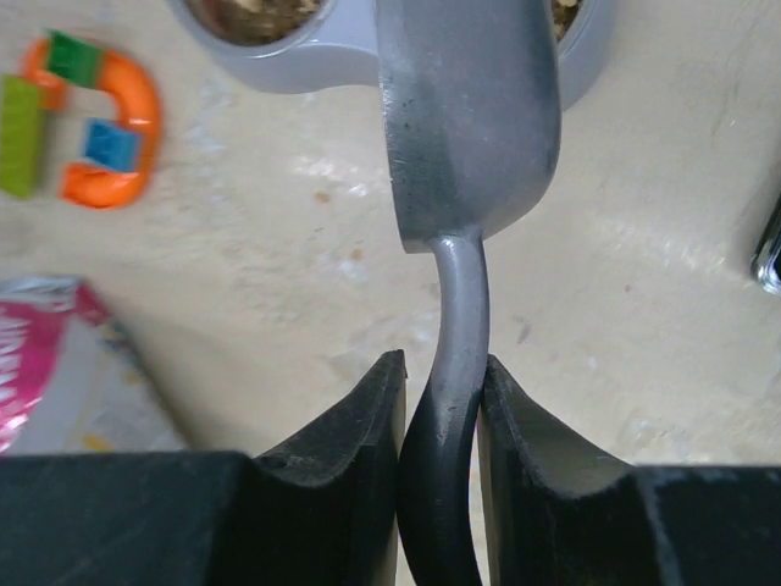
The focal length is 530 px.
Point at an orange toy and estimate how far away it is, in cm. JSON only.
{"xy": [100, 188], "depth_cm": 42.2}
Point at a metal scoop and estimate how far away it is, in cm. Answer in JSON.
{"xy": [467, 49], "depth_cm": 10.5}
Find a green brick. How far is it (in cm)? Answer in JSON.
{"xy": [17, 147], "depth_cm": 42.1}
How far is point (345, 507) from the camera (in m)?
0.06
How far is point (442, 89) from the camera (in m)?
0.10
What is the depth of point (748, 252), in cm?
34.4
